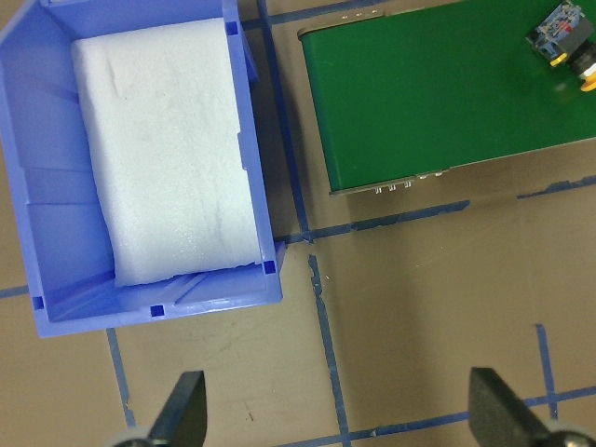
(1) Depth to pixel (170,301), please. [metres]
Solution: 0.349 m
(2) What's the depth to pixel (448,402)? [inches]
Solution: 19.4 in
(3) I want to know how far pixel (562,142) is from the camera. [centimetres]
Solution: 40.4 cm
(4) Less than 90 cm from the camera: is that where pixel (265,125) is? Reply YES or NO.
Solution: YES
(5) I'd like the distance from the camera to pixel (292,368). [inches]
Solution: 19.4 in
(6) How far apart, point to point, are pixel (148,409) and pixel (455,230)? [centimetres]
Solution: 40.4 cm
